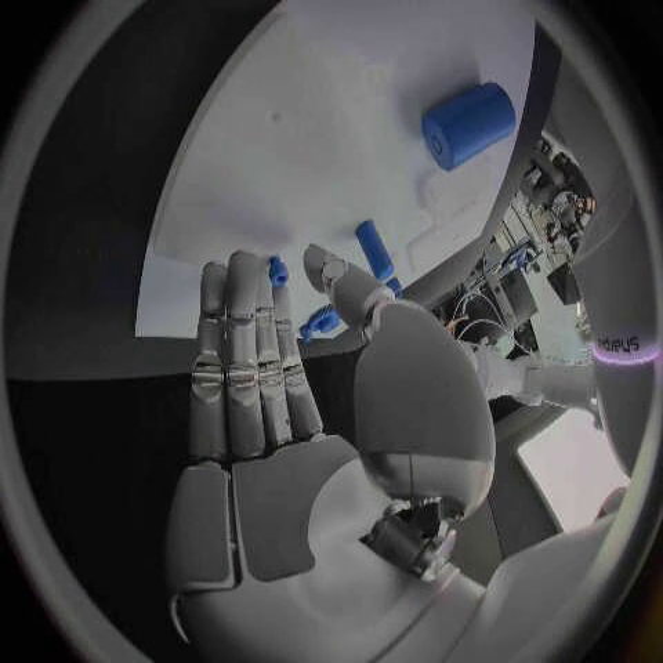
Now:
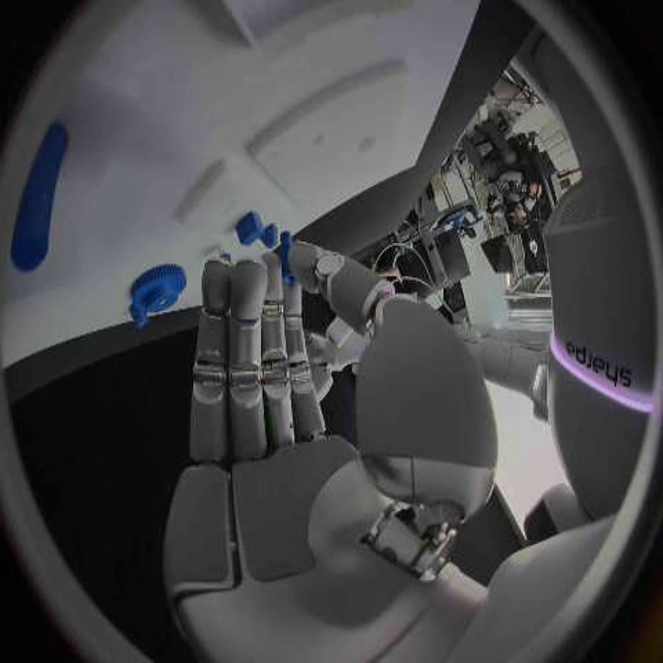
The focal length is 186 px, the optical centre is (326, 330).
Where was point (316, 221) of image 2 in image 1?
[418, 280]
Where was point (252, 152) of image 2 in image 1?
[408, 247]
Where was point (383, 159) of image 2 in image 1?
[462, 238]
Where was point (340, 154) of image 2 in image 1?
[443, 242]
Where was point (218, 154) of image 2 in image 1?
[397, 248]
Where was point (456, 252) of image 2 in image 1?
[522, 290]
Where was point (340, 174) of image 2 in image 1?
[440, 252]
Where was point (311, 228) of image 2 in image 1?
[413, 285]
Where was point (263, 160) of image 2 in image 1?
[411, 251]
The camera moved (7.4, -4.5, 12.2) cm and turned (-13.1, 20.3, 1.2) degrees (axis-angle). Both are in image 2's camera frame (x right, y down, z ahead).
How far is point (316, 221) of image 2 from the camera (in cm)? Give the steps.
Match in image 1: (418, 280)
Lens distortion: too large to triangulate
Depth ≈ 26.3 cm
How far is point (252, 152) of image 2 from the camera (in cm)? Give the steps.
Match in image 1: (408, 247)
Lens distortion: too large to triangulate
Depth ≈ 9.5 cm
